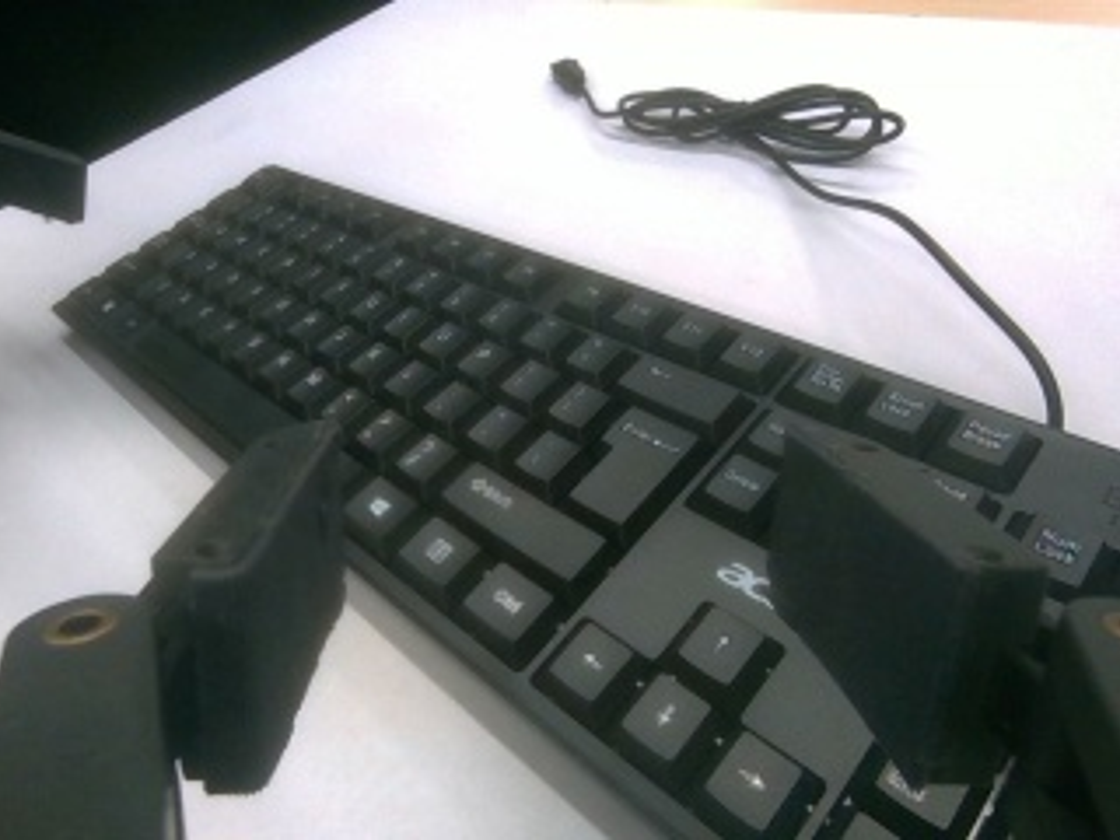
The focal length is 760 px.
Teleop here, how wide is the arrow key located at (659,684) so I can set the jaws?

about 1cm

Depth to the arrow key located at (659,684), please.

about 16cm

